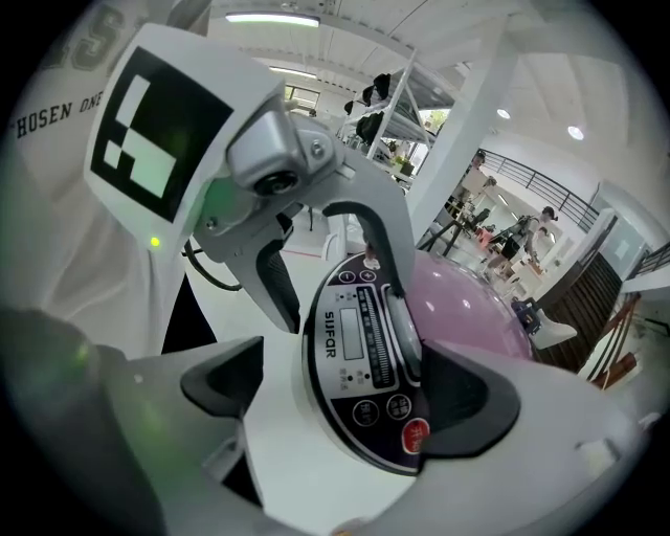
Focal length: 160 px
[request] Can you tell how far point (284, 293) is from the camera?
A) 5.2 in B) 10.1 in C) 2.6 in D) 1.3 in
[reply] A)
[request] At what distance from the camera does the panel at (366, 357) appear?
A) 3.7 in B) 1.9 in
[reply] A)
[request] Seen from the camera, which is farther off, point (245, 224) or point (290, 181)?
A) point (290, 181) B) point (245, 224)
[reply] B)
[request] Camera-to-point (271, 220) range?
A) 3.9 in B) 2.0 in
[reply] A)
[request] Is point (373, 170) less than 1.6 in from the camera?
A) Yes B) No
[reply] B)
